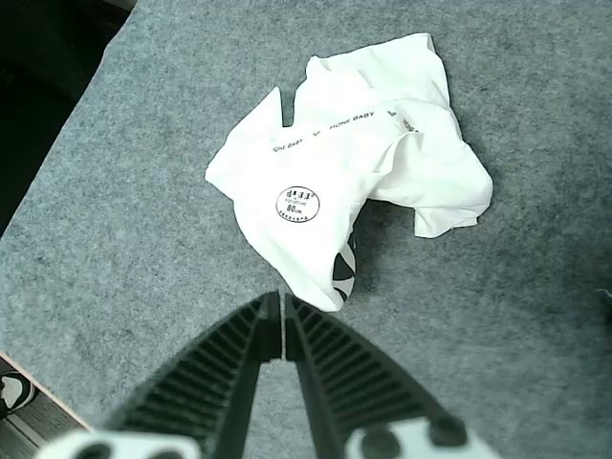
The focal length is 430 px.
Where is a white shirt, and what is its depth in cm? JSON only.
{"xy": [348, 162], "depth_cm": 25.4}
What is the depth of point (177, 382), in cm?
9.2
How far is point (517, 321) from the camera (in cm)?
28.0
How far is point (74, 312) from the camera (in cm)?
36.1
